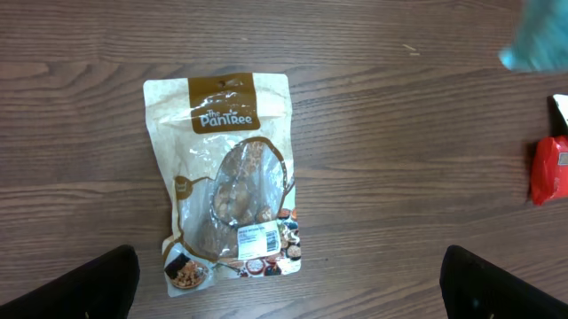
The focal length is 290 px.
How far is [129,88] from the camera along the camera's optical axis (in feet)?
0.997

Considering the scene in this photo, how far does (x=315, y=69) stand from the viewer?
343 millimetres

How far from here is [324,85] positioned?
0.345m

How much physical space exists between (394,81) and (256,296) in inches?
12.33

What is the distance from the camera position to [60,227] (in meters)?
0.297

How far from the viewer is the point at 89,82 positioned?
296 mm

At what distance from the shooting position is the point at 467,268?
0.259 feet

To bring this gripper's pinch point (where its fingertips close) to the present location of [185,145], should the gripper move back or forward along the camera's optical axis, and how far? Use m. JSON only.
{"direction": "forward", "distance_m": 0.188}

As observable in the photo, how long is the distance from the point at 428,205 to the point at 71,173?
42.2 centimetres

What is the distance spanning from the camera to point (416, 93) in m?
0.370

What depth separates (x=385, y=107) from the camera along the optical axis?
0.362 meters

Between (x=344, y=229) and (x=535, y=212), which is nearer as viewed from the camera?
(x=344, y=229)

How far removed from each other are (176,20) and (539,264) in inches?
23.18

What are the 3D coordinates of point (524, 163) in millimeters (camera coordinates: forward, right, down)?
(408, 341, 4)

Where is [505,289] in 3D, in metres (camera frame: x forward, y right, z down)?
(0.067, 0.052, 0.030)

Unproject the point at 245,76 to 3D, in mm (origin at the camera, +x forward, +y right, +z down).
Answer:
(313, -43, -91)

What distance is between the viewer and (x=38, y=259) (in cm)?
29.5

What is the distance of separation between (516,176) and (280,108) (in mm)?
356

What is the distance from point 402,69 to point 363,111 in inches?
3.00

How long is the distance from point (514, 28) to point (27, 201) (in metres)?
0.630

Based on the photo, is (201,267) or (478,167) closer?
(201,267)

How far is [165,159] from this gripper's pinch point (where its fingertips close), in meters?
0.225

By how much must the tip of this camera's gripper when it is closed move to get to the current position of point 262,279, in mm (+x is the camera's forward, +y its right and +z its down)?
(246, -26, 108)

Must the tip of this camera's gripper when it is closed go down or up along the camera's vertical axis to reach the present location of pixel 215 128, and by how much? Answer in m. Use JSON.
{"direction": "up", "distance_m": 0.066}

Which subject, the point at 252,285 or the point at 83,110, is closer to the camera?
the point at 83,110
